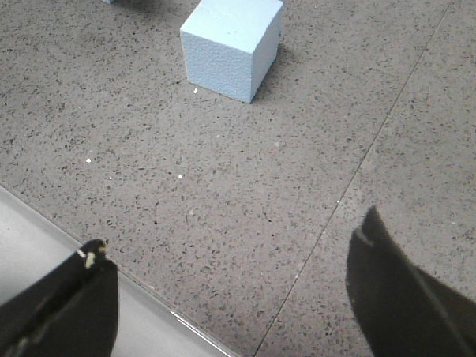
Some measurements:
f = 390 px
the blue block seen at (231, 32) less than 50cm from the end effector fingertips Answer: yes
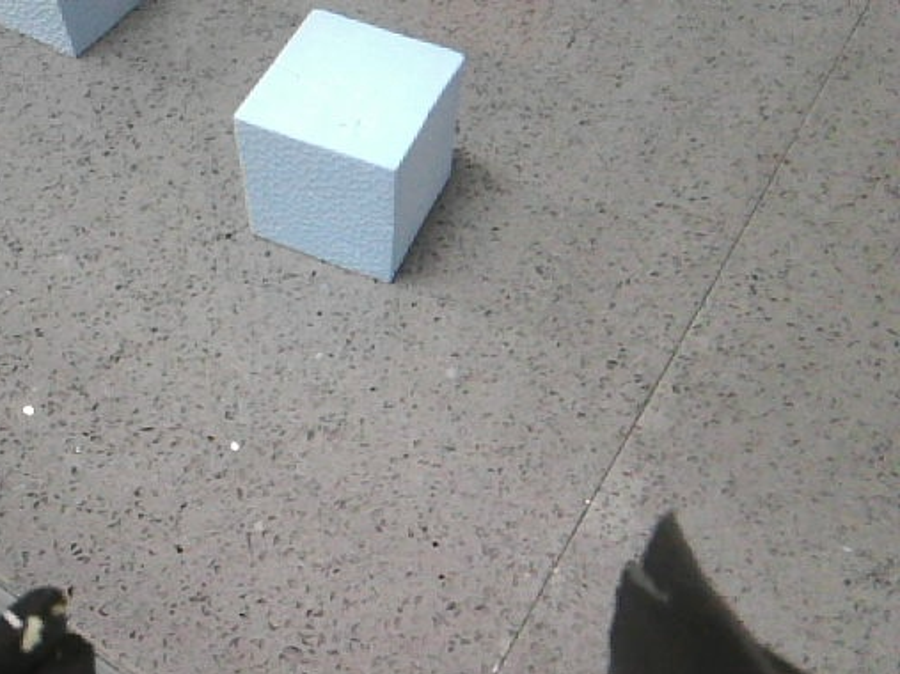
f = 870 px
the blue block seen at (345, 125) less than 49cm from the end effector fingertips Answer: yes
